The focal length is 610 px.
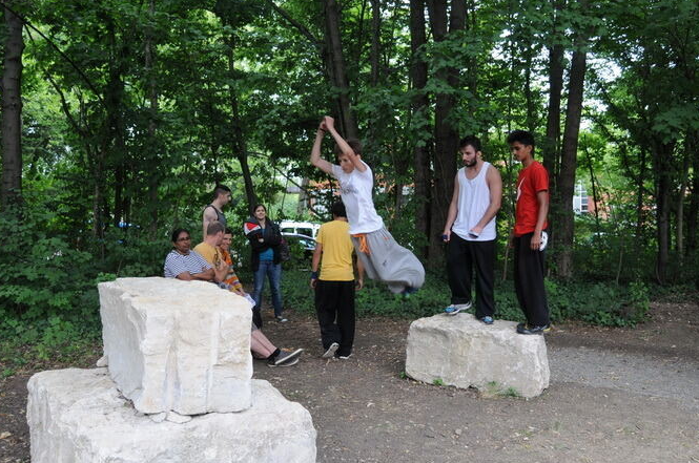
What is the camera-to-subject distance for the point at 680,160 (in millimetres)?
12081

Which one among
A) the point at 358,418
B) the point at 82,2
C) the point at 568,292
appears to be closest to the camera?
the point at 358,418

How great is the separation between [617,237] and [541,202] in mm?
8666

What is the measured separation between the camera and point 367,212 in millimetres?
5825

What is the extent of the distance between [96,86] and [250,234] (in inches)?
147

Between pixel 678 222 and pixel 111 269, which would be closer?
pixel 111 269

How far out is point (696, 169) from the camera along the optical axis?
12.0m

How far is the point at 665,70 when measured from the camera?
10.6 meters

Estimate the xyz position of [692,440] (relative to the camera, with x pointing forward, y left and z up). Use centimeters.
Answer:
(470, -259, -158)

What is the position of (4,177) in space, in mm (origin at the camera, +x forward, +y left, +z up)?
(8560, 4858, 755)

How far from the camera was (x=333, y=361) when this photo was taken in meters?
6.71

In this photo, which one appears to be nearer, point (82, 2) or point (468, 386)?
point (468, 386)

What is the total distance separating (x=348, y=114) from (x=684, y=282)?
709 cm

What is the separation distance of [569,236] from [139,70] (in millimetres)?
7661

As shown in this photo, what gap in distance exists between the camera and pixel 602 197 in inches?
611

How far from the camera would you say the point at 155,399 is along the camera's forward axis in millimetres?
3323

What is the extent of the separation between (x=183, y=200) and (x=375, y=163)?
404 centimetres

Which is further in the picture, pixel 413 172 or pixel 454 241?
pixel 413 172

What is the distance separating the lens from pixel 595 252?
1323cm

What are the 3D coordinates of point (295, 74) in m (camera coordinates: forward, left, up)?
(12.69, 1.12, 3.28)

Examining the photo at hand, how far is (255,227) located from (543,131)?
7788 mm

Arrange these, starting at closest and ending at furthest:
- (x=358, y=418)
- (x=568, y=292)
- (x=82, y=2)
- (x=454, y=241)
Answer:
(x=358, y=418)
(x=454, y=241)
(x=82, y=2)
(x=568, y=292)

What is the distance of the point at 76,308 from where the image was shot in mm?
7753
